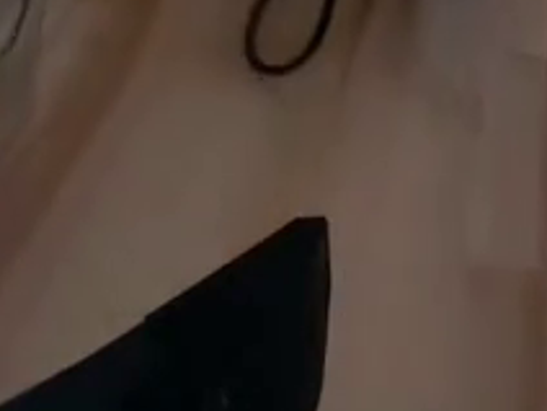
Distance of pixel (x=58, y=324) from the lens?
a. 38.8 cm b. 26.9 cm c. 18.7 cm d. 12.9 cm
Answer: a.
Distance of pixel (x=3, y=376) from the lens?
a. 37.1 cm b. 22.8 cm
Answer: a.
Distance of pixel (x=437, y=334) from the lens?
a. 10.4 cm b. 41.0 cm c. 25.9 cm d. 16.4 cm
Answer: b.
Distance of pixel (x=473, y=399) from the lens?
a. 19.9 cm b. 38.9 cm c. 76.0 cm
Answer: b.
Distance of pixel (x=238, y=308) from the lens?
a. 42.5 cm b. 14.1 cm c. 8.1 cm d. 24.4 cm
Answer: c.
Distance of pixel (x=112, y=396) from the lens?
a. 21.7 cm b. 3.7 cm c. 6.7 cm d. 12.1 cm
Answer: c.
